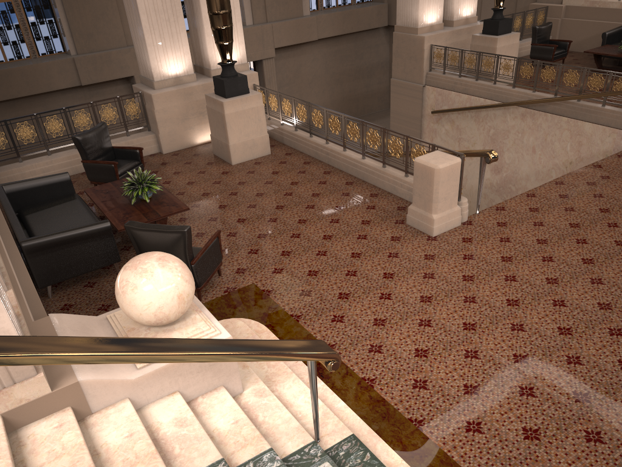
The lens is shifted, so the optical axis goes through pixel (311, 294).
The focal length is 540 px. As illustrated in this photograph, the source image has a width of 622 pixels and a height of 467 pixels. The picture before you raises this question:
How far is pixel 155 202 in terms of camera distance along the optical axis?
631 cm

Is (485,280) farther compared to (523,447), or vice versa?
(485,280)

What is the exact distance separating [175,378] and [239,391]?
0.54 metres

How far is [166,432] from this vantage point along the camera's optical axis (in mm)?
3165

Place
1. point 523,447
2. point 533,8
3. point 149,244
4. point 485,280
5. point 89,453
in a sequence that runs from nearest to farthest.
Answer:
1. point 89,453
2. point 523,447
3. point 149,244
4. point 485,280
5. point 533,8

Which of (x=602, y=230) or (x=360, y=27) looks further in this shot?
(x=360, y=27)

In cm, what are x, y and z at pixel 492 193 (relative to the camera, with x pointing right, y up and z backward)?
(376, 211, -1108)

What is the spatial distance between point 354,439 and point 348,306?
1731 millimetres

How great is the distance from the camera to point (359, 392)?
4126 millimetres

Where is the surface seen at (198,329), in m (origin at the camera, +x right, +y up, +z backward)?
(-0.73, -0.23, -3.50)

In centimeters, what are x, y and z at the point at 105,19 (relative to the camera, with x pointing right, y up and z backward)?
(-531, 709, -1381)

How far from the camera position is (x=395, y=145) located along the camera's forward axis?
22.4 feet

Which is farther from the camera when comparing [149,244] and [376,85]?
[376,85]

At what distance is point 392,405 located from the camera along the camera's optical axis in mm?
3987

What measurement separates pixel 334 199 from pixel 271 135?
291 centimetres

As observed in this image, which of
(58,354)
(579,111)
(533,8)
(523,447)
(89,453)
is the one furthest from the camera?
(533,8)

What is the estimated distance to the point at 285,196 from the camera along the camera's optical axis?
725cm

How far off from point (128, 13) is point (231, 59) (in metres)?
2.14

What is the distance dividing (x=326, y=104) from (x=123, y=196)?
14.0 meters

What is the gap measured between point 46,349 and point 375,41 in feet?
64.0

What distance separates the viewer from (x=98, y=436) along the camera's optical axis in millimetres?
3015

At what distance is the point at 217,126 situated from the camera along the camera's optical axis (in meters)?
8.37

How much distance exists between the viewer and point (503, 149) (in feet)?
34.3
